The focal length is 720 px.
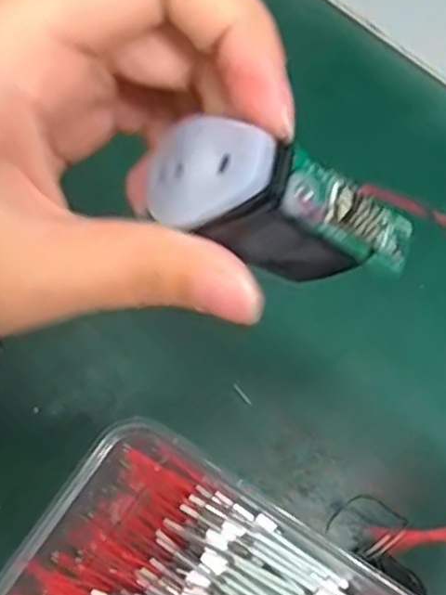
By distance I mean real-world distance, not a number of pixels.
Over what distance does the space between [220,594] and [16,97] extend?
196mm

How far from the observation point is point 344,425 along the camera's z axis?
12.91 inches

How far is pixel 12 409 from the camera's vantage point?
32.3cm

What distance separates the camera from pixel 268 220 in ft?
0.47

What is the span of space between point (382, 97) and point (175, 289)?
259 millimetres

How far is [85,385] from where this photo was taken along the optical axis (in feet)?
1.07

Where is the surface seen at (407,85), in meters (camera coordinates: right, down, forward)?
(0.094, -0.105, 0.376)

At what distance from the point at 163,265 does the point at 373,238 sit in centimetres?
4.5

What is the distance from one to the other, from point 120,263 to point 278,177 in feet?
0.12

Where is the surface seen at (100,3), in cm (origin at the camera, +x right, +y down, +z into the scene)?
(-2.1, -5.0, 13.8)

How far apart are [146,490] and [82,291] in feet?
0.46

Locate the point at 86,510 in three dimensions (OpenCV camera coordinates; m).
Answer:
(-0.051, 0.080, 0.265)

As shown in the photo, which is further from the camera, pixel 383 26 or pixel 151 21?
pixel 383 26

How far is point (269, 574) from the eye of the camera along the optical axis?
26.2cm

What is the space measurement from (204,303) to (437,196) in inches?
9.44

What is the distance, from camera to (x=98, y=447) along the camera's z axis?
0.873ft

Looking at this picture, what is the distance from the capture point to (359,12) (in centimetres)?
39.1

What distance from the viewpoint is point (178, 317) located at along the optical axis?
325mm

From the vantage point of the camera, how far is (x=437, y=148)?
36.5cm
